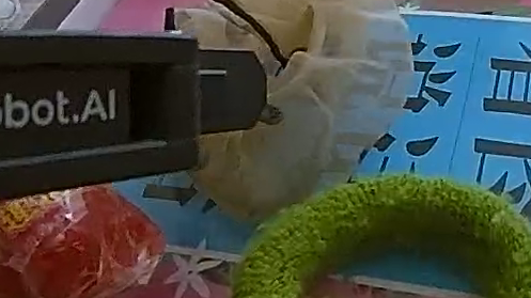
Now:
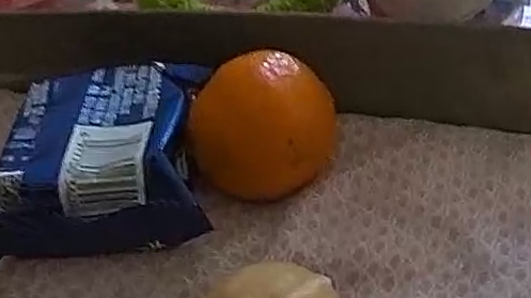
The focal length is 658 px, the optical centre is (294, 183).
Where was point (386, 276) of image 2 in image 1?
out of view
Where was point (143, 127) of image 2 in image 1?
out of view
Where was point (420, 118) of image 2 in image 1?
out of view
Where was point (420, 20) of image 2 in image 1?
out of view
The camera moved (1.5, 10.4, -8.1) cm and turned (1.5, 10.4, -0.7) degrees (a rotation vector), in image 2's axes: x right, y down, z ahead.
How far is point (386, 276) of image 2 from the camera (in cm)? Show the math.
Same point in image 1: out of view, so can't triangulate
Estimated depth ≈ 15.5 cm
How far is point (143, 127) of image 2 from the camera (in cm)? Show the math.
Same point in image 1: out of view, so can't triangulate
Estimated depth ≈ 17.0 cm
